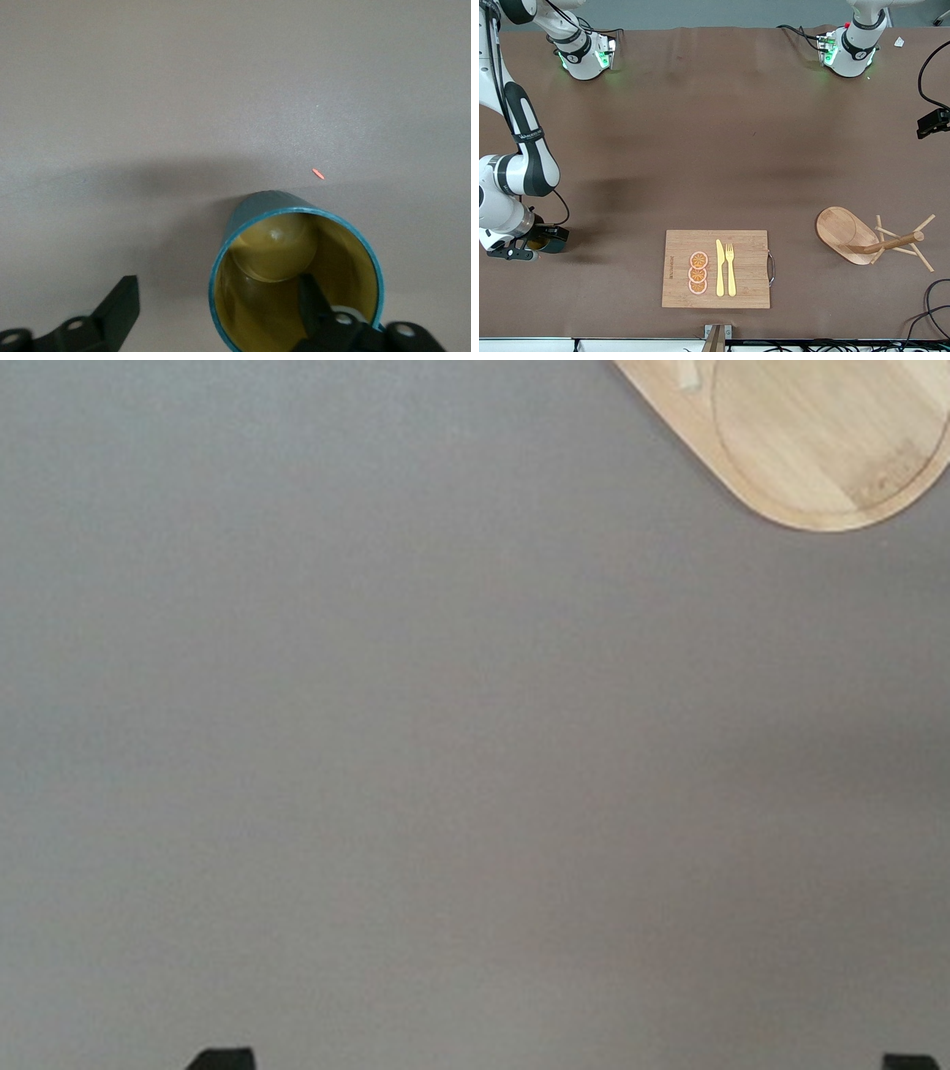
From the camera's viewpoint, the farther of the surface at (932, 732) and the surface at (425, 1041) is the surface at (425, 1041).
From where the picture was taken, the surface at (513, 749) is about 58.8 centimetres away.
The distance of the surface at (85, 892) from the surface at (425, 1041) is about 21.7 centimetres.
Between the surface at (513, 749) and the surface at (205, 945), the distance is 22.3 centimetres.
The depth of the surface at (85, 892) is 65.5 centimetres.
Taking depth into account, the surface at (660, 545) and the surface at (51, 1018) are 46.6 centimetres apart.
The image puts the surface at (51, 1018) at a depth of 68.2 centimetres.
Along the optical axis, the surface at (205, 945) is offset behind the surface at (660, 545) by 10.5 centimetres.
